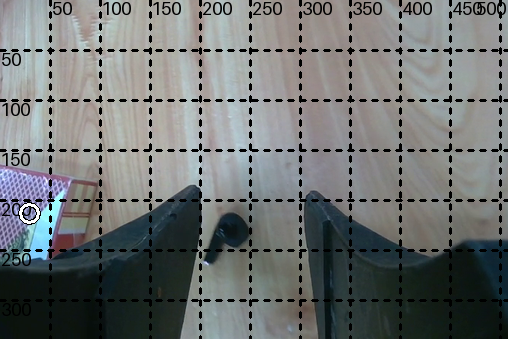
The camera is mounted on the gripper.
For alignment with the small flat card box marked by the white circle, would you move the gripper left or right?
Left
